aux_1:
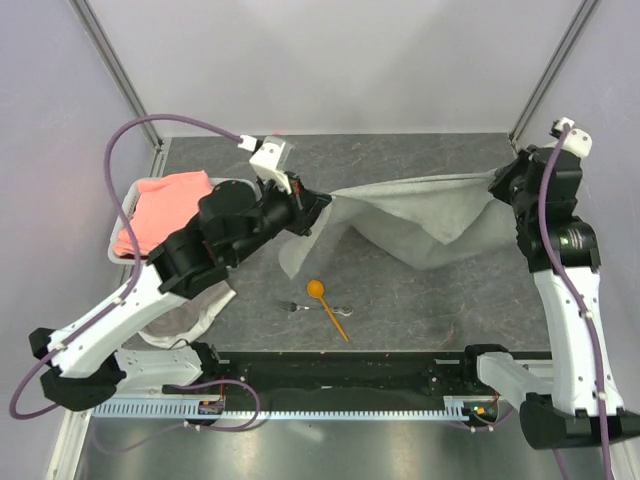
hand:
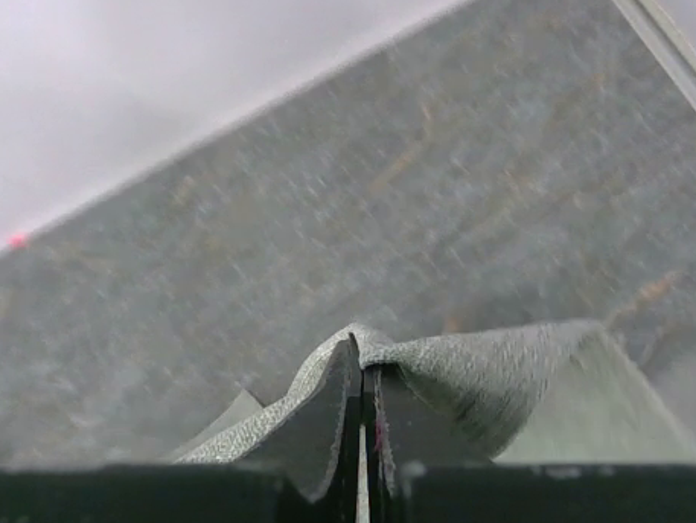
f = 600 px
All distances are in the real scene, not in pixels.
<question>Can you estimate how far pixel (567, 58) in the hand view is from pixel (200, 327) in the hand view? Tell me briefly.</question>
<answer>It's about 44.9 centimetres.</answer>
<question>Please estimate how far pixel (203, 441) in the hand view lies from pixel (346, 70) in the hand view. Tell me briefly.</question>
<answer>41.8 centimetres or so.</answer>
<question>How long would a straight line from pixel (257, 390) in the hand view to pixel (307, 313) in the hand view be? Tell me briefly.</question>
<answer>Around 8.7 centimetres.</answer>
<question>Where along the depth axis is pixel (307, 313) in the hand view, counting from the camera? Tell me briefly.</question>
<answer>Estimated at 57.2 centimetres.</answer>
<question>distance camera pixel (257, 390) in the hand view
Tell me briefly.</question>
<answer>Its depth is about 56.2 centimetres.</answer>
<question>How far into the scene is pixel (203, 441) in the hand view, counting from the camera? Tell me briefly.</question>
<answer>56.3 centimetres.</answer>
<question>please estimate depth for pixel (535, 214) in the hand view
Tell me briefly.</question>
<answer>The depth is 52.1 centimetres.</answer>
